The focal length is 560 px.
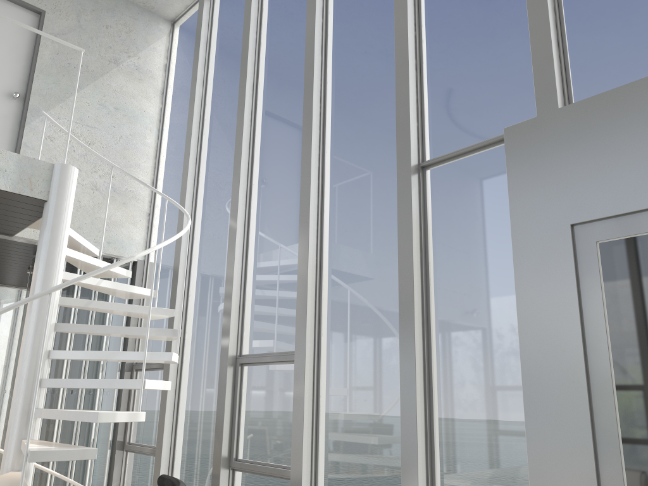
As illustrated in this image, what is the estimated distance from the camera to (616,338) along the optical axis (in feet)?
7.83

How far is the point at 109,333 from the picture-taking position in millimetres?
4182

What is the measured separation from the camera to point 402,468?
300 centimetres

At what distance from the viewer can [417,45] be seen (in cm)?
368

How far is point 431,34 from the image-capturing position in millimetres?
3655

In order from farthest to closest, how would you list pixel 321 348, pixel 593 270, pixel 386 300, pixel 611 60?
1. pixel 321 348
2. pixel 386 300
3. pixel 611 60
4. pixel 593 270

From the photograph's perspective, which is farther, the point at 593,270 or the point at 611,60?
the point at 611,60

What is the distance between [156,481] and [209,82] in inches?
152

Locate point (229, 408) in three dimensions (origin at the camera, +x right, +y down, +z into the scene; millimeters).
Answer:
(-728, 1273, 4317)

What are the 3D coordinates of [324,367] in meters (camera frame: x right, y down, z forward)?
(0.01, 0.83, 3.75)

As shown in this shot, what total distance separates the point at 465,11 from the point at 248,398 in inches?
122

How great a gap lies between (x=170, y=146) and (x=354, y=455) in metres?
4.12

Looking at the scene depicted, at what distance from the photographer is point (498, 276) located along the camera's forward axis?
9.67ft

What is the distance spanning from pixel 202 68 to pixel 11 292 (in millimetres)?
4205

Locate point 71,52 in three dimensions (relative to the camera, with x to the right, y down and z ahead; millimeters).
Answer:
(-2648, -1997, 5893)

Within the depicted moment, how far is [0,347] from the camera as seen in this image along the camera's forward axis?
290 inches

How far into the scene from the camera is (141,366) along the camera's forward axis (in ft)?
18.3

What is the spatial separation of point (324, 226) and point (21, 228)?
2.81 meters

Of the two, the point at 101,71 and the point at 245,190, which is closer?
the point at 245,190

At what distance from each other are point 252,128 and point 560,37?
278 centimetres

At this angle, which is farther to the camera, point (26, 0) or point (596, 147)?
point (26, 0)

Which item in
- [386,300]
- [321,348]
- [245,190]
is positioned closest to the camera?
[386,300]

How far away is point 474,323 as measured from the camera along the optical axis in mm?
2991
